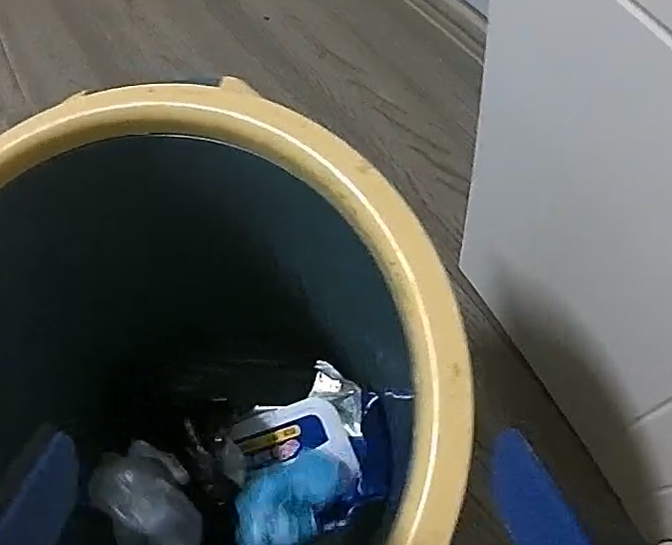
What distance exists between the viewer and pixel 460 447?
16.8 cm

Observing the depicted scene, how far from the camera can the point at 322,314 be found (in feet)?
1.139

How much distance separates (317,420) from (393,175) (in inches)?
9.55

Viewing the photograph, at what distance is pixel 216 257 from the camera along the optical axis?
32.4 centimetres

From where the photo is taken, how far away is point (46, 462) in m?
0.090

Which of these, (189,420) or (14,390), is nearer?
(14,390)

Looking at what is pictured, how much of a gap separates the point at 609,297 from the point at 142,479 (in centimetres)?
26.7

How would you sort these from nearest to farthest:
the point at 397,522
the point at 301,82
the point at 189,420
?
the point at 397,522 < the point at 189,420 < the point at 301,82

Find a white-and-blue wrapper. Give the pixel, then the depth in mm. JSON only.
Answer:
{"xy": [303, 431], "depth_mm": 357}

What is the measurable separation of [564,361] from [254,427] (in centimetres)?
19.5

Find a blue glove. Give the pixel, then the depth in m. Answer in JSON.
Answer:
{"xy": [282, 503], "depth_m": 0.322}

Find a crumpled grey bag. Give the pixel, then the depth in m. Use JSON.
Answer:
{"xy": [147, 503], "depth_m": 0.316}

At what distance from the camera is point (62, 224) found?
27.1cm

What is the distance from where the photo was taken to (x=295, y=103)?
0.564 metres

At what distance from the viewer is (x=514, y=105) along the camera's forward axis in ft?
0.853

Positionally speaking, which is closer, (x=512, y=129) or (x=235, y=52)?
(x=512, y=129)

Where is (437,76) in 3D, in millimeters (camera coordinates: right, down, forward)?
(98, -185, 557)

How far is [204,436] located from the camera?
0.360 meters

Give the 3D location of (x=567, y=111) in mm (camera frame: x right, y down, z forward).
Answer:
(92, -63, 224)

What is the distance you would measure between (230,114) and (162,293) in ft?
0.493
